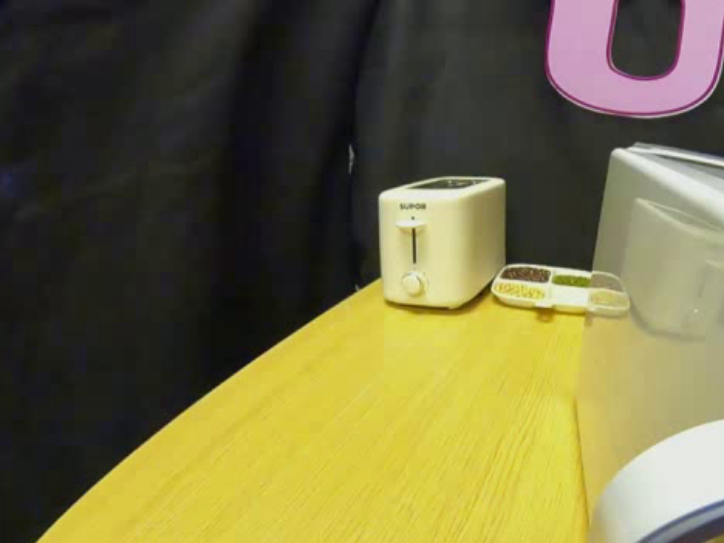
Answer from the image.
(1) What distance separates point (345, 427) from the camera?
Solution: 37.0 centimetres
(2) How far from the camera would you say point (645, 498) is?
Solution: 6.7 centimetres
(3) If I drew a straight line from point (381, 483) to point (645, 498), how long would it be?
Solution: 26.2 centimetres
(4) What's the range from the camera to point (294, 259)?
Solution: 80.1 centimetres
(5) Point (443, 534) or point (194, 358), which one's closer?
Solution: point (443, 534)
